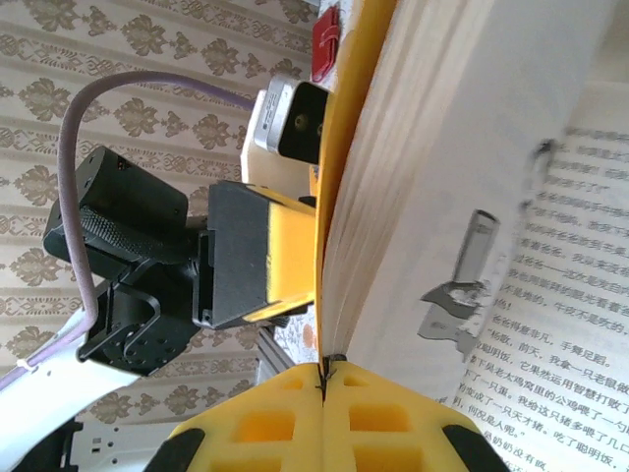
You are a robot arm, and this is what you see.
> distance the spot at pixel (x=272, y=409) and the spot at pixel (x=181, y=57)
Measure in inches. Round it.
30in or so.
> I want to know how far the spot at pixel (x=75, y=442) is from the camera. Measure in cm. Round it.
40cm from the camera.
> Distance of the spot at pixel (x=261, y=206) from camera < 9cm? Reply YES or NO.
NO
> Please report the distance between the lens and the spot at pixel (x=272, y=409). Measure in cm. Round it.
I'd estimate 7cm.
